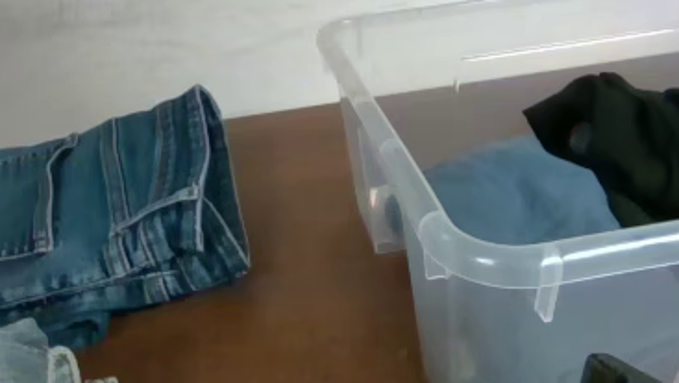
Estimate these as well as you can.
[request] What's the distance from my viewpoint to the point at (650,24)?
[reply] approximately 0.42 metres
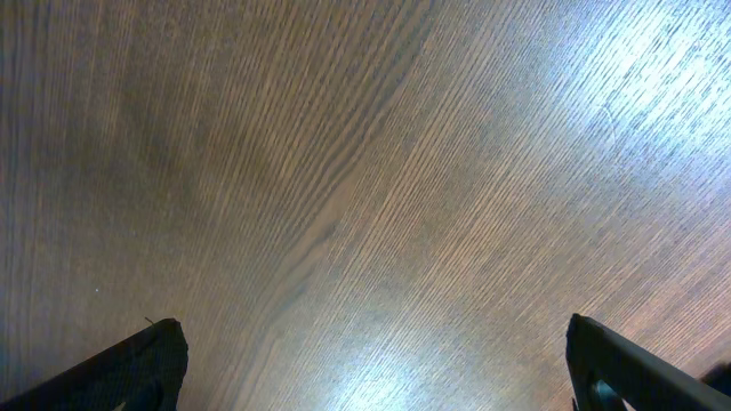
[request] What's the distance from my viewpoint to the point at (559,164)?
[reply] approximately 0.21 metres
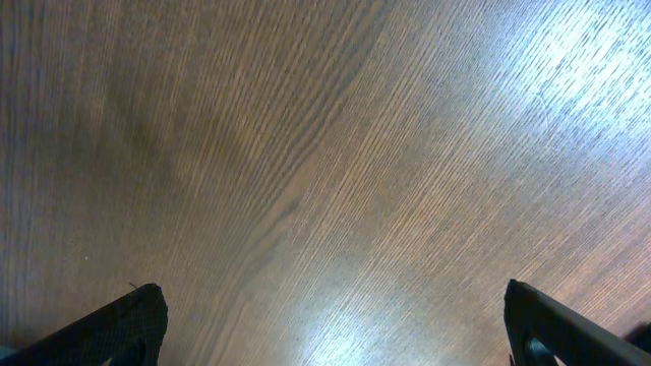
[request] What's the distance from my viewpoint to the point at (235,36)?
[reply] approximately 0.18 metres
